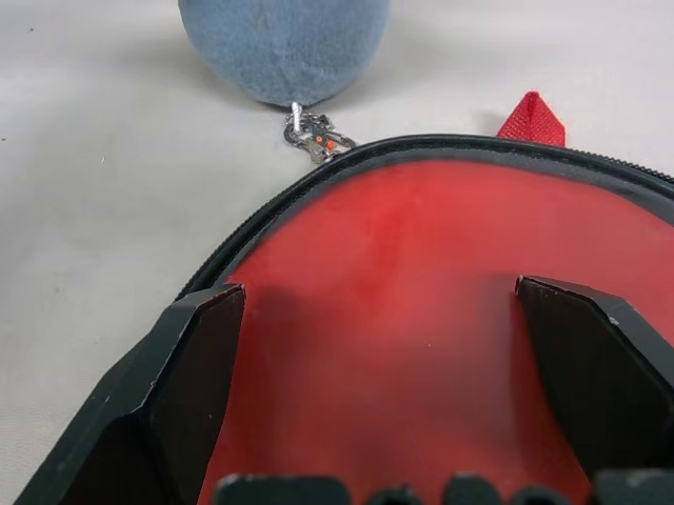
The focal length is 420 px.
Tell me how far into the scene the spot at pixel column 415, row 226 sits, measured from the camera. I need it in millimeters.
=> Depth: 114 millimeters.
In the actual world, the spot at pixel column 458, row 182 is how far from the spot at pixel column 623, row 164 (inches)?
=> My estimate is 1.9 inches.
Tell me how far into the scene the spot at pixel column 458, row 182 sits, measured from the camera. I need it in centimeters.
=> That's 12.1 centimeters.
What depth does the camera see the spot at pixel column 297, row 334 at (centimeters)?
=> It's about 10.1 centimeters away.
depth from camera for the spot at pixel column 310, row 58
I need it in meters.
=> Maybe 0.151 meters.
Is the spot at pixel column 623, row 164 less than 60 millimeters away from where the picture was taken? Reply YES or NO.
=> NO
